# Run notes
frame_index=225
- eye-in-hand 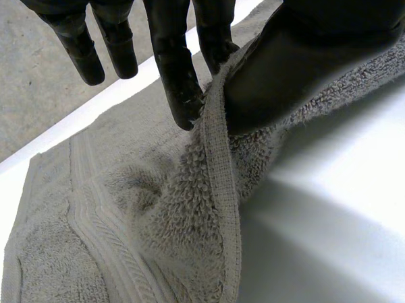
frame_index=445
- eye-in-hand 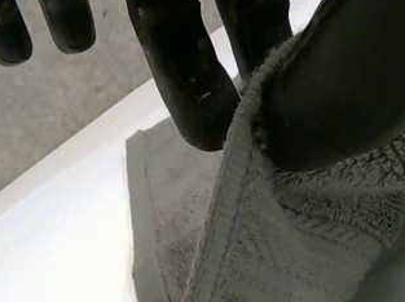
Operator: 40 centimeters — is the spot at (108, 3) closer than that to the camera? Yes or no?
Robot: no
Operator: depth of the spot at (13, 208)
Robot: 53.5 centimeters
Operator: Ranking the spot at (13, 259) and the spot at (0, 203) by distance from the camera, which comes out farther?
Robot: the spot at (0, 203)
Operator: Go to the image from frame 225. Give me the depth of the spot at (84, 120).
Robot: 57.9 centimeters
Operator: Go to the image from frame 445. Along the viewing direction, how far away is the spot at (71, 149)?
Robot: 63.9 centimeters
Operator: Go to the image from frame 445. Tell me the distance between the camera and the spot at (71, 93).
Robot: 67.7 centimeters
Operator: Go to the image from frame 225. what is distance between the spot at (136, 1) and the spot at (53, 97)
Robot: 31.0 centimeters
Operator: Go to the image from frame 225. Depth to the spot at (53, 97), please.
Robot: 61.4 centimeters
